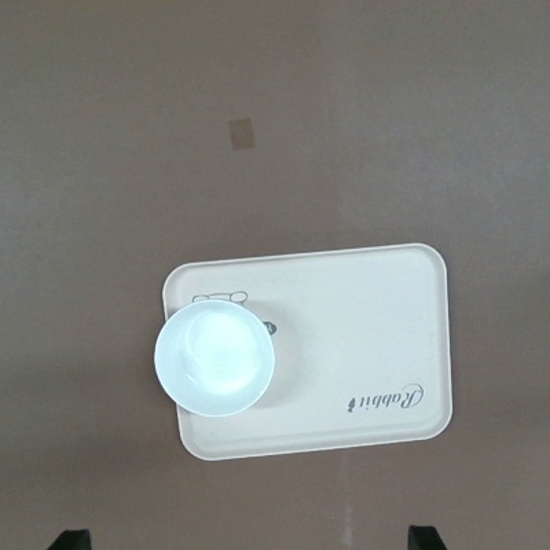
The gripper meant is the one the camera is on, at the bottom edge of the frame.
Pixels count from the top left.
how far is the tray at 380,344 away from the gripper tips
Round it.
The tray at 380,344 is located 18 inches from the end effector's fingertips.
